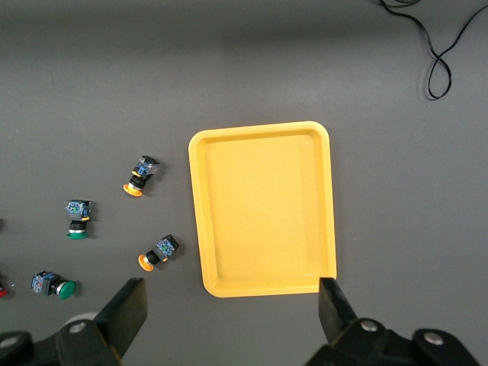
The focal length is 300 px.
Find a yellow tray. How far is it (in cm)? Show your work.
Pixel: (263, 206)
Edges: (257, 125), (269, 295)
Apparent span = sqrt((269 - 257)^2 + (295 - 125)^2) = 170 px
Real span: about 33.6 cm
Distance from the camera = focal length * real span / apparent span = 300 * 33.6 / 170 = 59.3 cm
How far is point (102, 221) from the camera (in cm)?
62.8
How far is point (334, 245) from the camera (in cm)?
57.2
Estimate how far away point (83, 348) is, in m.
0.091
